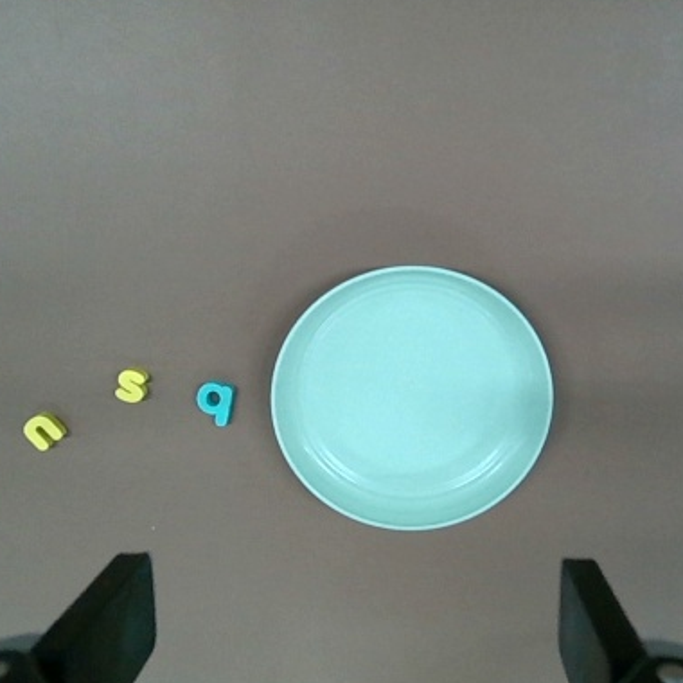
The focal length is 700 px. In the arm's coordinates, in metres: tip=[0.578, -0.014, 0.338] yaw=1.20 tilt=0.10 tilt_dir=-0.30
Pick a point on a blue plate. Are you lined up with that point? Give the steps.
Blue plate: pixel (414, 376)
Spot straight below the gripper: (384, 301)
Gap right in the image ~ 0.020 m
Gap up in the image ~ -0.057 m
Image right, in the arm's axes = (cos(yaw), sin(yaw)) = (cos(1.20), sin(1.20)) = (0.362, 0.932)
Image up, in the arm's axes = (-sin(yaw), cos(yaw)) = (-0.932, 0.362)
Move = gap right * image right + gap up * image up = 0.020 * (0.362, 0.932) + (-0.057) * (-0.932, 0.362) = (0.060, -0.002) m
Goal = tip + move = (0.578, -0.014) + (0.060, -0.002) = (0.638, -0.016) m
Distance to move = sqrt(0.060**2 + (-0.002)**2) = 0.060 m
Lined up (within 0.02 m)? 0.060 >= 0.02, so no
